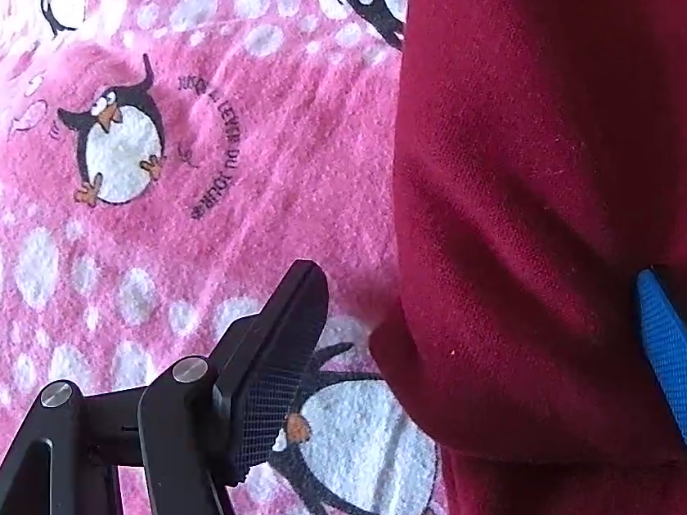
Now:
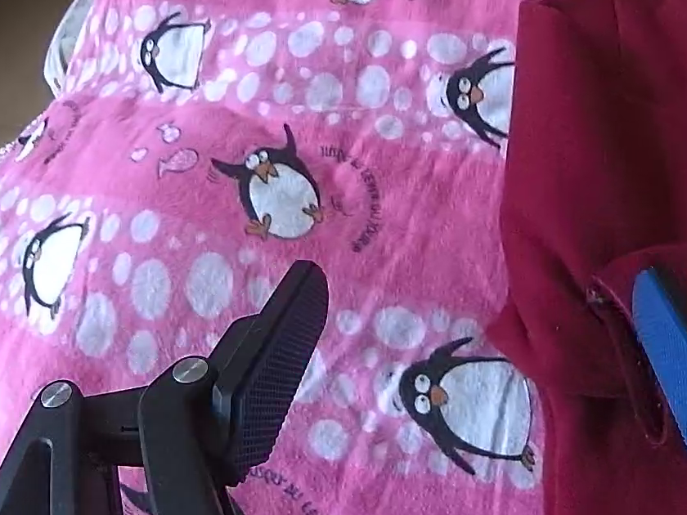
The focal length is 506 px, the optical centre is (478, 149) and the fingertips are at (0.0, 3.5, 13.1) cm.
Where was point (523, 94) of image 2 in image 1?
out of view
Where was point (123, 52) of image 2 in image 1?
[31, 4]
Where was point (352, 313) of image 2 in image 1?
[188, 305]
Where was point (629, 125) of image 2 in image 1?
[605, 3]
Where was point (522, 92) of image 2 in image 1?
out of view
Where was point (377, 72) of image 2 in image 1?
out of view
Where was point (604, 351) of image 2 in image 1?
[539, 385]
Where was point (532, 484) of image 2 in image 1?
out of view
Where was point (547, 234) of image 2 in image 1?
[459, 190]
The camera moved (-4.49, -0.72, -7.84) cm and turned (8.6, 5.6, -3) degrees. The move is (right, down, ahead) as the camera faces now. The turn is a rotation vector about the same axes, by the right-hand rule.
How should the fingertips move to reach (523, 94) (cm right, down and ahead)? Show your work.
In image 1: out of view, so can't triangulate
Depth ~ 20.5 cm
Right of the camera = (x - centre x) * depth / focal length = (523 - 478) * 20.5 / 506 = 1.8 cm
Down from the camera = (y - centre y) * depth / focal length = (94 - 149) * 20.5 / 506 = -2.2 cm
Offset = (right, down, depth) - fingertips = (1.8, -2.2, 20.5) - (0.0, 3.5, 13.1) = (1.8, -5.7, 7.4) cm
Between the fingers? no
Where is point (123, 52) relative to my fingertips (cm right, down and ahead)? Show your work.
In image 1: (31, 4)
Lens distortion: too large to triangulate
Depth ~ 25.3 cm
Right of the camera ~ -22.0 cm
Down from the camera ~ -6.0 cm
Offset = (right, down, depth) - fingertips = (-22.0, -6.0, 25.3) - (0.0, 3.5, 13.1) = (-22.0, -9.5, 12.2) cm
Between the fingers? no
